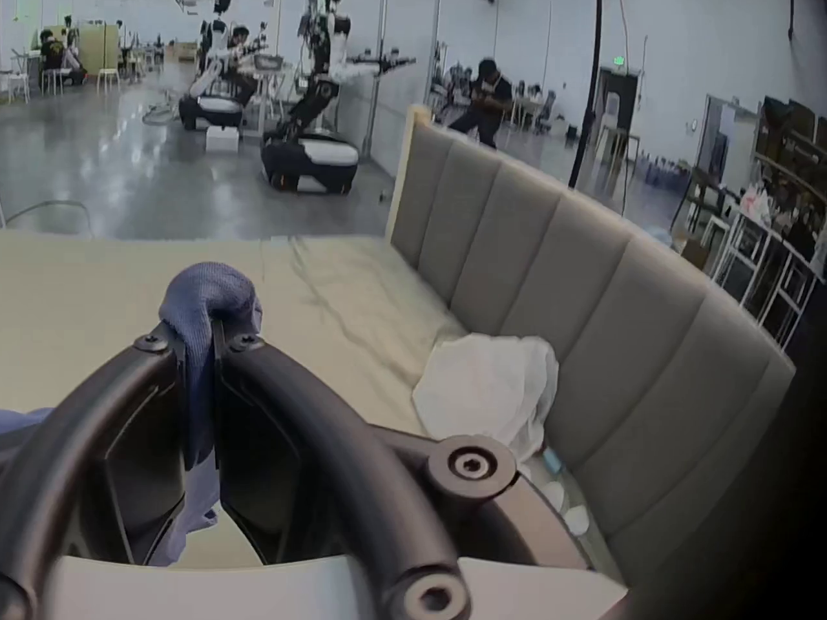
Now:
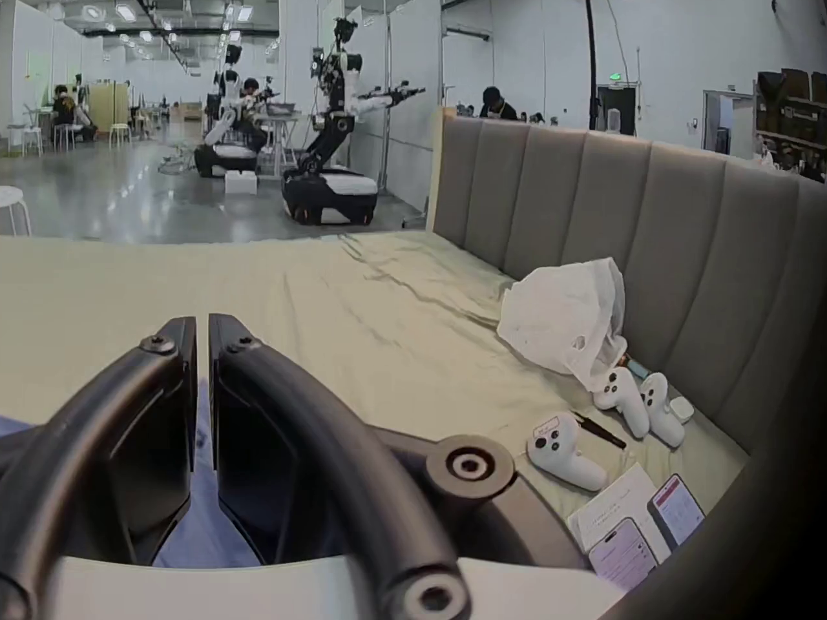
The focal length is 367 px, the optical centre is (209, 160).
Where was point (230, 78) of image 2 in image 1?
[218, 28]
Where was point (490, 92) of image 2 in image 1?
[486, 64]
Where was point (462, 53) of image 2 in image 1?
[465, 12]
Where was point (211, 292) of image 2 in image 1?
[140, 308]
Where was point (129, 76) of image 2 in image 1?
[122, 16]
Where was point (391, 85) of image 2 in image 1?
[382, 49]
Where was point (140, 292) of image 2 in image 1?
[75, 303]
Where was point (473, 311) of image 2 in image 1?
[399, 360]
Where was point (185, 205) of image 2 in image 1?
[165, 161]
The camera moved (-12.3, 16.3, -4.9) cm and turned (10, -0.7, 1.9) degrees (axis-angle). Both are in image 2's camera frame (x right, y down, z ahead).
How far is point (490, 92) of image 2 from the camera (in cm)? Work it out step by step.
Same point in image 1: (486, 64)
Lens distortion: too large to triangulate
Depth by eye ≈ 321.0 cm
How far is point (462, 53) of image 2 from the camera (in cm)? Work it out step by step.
Same point in image 1: (465, 12)
Lens distortion: too large to triangulate
Depth by eye ≈ 691.1 cm
